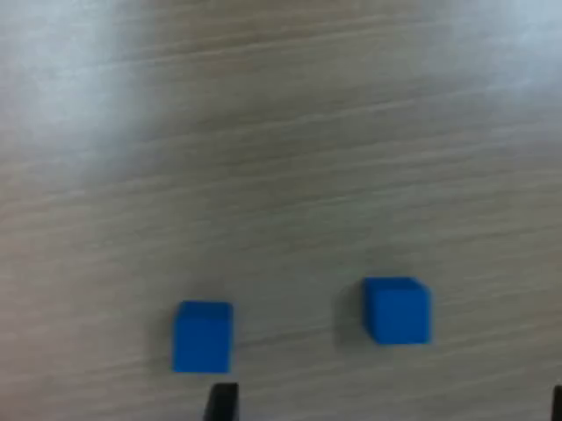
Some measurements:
In this image, the depth of the point at 202,284 is roughly 0.265 m.
From the lens, the point at 383,334 is about 0.247 m away.
The point at 471,87 sits 0.265 m from the camera.
From the lens, the point at 532,231 is about 0.274 m away.
